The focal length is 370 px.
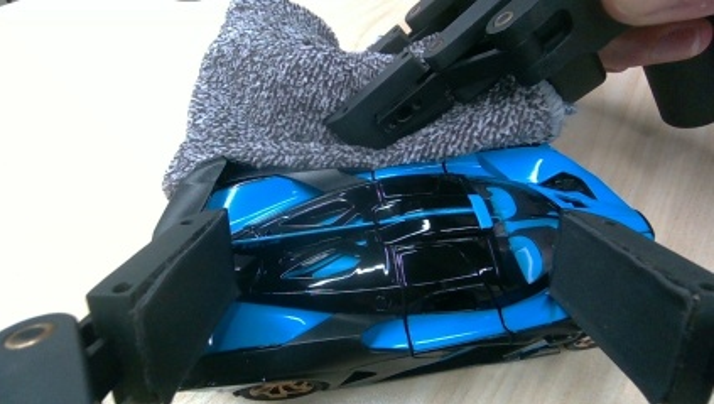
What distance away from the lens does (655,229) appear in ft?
0.45

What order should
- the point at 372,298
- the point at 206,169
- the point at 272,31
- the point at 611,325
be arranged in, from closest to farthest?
the point at 611,325 < the point at 372,298 < the point at 206,169 < the point at 272,31

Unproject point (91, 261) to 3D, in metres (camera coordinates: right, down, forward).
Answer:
(-0.097, 0.022, 0.132)

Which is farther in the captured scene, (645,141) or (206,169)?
(645,141)

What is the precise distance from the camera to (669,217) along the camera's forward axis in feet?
0.46

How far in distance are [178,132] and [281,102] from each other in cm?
7.1

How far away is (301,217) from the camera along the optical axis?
0.11 meters

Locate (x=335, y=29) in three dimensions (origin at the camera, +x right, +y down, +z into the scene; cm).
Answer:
(-1.4, -10.7, 22.7)

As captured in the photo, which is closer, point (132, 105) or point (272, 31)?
point (272, 31)

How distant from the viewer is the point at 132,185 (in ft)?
0.50

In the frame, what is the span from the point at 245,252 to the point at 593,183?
115mm

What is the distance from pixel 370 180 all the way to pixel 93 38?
21.8 cm

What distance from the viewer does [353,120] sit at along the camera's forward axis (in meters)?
0.13

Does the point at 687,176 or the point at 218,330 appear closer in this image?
the point at 218,330

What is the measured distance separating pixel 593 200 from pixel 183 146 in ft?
0.45

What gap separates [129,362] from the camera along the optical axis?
56 millimetres

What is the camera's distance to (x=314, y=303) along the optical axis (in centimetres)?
9.5

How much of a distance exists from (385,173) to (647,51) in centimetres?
9.0

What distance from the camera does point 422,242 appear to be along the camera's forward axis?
3.92 inches

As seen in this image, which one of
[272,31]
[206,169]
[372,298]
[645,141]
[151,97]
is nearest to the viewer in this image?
[372,298]

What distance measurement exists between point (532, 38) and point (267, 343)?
0.10 meters

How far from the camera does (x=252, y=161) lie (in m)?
0.12

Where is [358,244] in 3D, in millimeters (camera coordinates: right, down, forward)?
(0, 11, 100)
